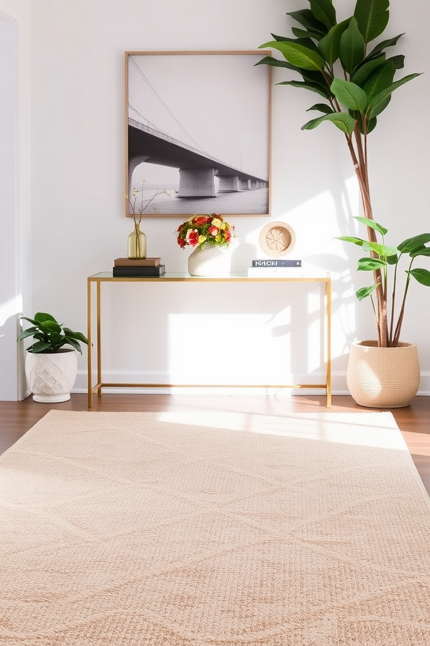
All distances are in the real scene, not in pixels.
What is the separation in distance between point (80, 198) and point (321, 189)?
56.3 inches

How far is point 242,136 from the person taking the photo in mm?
5354

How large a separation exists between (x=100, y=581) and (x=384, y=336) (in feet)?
9.46

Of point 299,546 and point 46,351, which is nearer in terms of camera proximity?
point 299,546

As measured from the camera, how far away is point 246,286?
549cm

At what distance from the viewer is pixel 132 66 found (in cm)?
534

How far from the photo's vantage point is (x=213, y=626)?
7.64ft

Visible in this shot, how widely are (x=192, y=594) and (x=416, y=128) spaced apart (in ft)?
11.8

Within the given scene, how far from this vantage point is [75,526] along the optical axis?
3097mm

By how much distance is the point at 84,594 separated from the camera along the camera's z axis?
253 cm

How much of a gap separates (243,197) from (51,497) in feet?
8.35

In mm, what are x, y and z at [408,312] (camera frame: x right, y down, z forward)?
(1136, -60, 5428)

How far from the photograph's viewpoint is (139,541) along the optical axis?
2.96 meters

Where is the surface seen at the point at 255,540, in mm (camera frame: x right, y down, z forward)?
(129, 695, 2963)

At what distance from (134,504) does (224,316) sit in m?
2.29

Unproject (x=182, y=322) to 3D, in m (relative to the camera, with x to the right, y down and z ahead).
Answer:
(-0.19, 0.00, 5.51)

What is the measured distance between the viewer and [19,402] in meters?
5.26

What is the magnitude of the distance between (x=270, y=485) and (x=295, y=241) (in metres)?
2.08

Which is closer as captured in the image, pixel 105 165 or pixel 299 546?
pixel 299 546

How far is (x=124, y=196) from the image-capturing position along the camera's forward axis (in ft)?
17.8
